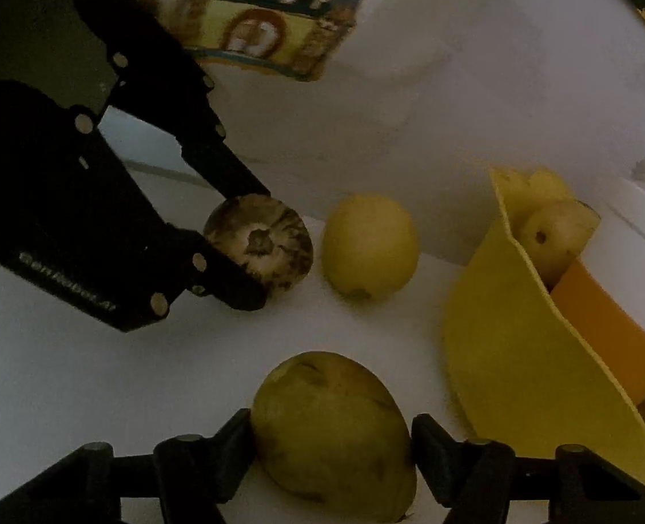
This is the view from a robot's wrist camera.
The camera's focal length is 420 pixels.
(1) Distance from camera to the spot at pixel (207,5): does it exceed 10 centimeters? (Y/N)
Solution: Y
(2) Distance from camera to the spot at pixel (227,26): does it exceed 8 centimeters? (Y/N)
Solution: Y
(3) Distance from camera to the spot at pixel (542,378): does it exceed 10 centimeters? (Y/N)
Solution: Y
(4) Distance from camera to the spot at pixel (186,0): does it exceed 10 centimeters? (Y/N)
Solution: Y
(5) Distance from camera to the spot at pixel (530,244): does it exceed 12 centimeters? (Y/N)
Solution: Y
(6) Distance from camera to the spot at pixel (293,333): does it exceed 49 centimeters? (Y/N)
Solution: N
